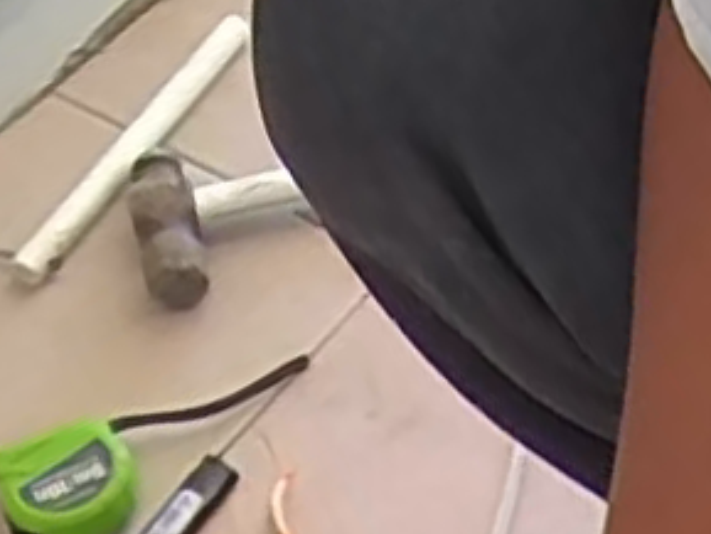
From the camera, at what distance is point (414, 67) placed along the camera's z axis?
1.125 ft

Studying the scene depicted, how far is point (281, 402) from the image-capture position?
2.548 feet

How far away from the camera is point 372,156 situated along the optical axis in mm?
361

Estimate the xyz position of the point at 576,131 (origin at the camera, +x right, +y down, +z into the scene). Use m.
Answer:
(0.053, -0.032, 0.349)

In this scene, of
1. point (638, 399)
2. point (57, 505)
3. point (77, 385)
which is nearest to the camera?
point (638, 399)

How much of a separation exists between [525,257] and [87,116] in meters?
0.623

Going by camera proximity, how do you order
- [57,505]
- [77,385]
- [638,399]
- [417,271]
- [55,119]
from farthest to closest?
[55,119] > [77,385] > [57,505] > [417,271] > [638,399]

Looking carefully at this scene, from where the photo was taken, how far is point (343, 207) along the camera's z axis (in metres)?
0.397

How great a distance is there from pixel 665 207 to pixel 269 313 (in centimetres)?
50.0

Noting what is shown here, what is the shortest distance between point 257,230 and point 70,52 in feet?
0.681

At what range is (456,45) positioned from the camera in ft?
1.115

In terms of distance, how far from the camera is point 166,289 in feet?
2.625

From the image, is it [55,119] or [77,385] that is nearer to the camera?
[77,385]

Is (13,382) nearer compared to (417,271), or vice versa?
(417,271)

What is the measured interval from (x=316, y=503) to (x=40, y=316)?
0.670 ft

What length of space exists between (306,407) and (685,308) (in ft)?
1.523

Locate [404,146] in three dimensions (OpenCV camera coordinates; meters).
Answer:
(0.012, -0.029, 0.354)

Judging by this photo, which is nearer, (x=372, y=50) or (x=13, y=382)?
(x=372, y=50)

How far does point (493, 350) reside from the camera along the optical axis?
410 millimetres

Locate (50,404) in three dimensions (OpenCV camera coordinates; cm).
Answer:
(-16.2, 7.3, 78.3)

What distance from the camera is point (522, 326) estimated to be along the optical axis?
39.0 cm

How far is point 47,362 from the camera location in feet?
2.647
